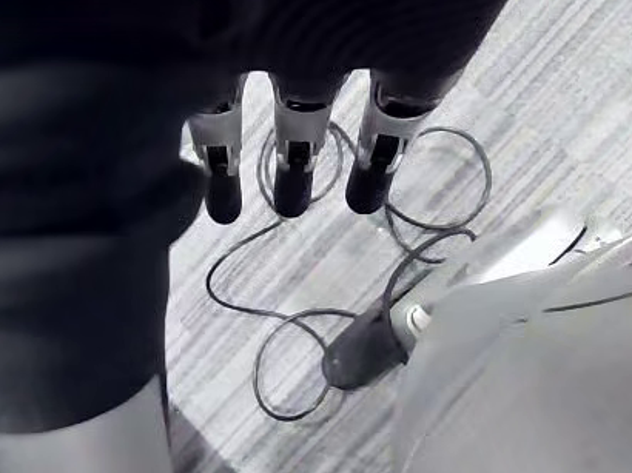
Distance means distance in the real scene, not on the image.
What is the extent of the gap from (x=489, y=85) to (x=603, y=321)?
0.540 m

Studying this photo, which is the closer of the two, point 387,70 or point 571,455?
point 571,455

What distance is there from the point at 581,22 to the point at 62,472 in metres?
0.666

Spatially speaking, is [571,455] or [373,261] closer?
[571,455]

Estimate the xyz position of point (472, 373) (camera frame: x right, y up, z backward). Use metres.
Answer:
(0.042, -0.037, -0.127)

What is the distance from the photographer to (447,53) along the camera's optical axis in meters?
0.097

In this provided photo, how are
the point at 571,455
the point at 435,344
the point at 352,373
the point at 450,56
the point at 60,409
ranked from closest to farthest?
the point at 60,409, the point at 571,455, the point at 450,56, the point at 435,344, the point at 352,373

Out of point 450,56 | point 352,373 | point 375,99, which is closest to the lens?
point 450,56

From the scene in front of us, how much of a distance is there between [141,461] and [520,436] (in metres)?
0.069

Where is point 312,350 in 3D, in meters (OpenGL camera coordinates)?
(-0.004, -0.139, -0.562)

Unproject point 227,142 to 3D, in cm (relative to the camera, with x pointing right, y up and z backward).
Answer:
(-3.2, 3.4, -17.0)

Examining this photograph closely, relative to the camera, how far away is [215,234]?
0.604 metres

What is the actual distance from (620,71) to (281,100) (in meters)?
0.541

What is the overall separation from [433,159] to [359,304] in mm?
191

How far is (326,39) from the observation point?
0.265 ft

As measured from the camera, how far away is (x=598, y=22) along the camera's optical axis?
0.570 m

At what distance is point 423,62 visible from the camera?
0.321ft

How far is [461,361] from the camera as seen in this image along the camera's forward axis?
148 millimetres

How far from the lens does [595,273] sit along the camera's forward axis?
4.54 inches

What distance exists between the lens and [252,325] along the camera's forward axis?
0.578 metres

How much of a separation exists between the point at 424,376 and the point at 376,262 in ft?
1.318

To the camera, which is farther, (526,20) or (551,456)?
(526,20)

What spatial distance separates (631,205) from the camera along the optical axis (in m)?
0.538
